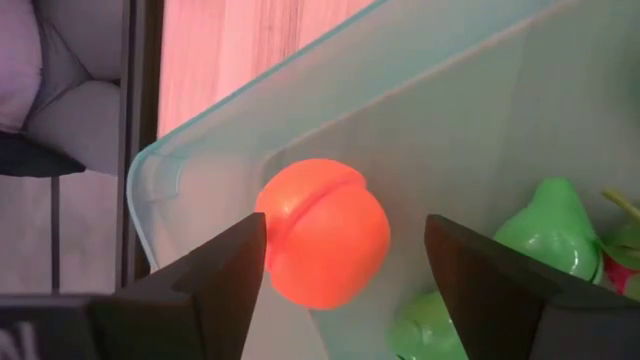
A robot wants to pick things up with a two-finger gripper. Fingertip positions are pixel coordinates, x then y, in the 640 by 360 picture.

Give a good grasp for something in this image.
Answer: [[196, 94], [202, 265]]

